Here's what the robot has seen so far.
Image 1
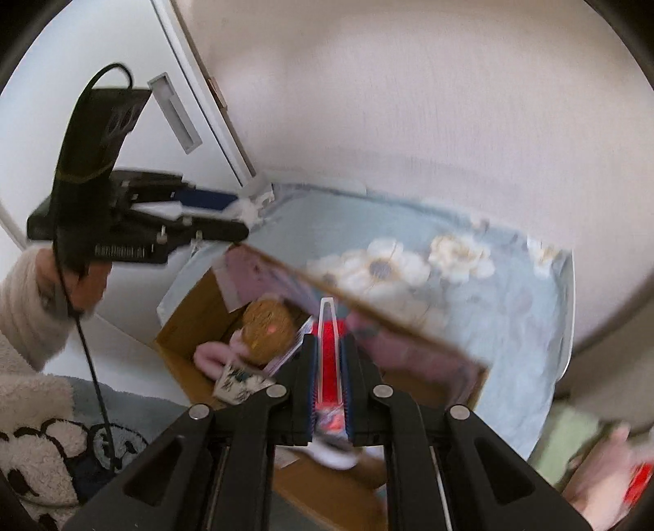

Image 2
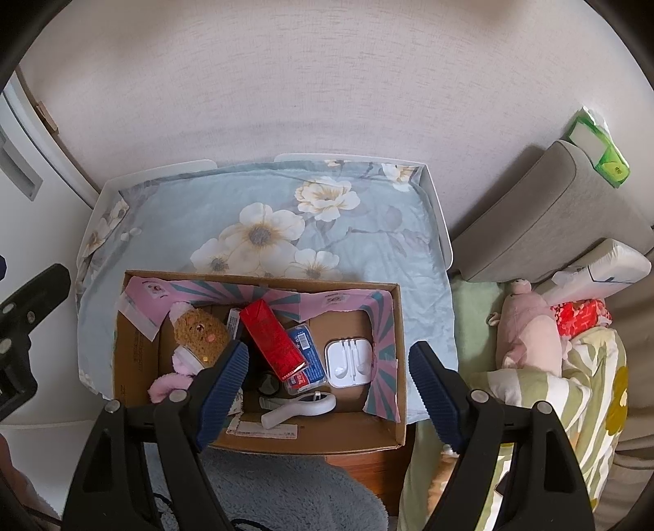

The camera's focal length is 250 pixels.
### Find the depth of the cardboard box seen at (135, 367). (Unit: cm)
22.7

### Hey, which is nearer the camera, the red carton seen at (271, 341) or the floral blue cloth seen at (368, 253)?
red carton

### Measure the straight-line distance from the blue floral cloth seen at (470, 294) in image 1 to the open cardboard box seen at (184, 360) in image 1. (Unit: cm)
38.5

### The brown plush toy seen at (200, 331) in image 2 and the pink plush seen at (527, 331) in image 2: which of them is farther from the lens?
pink plush

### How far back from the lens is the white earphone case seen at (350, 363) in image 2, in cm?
29.8

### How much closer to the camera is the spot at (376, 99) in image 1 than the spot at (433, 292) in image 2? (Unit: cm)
7.3

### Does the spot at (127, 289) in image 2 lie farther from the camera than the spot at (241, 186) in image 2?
no

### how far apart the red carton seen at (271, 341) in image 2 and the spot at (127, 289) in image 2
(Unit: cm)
18.4

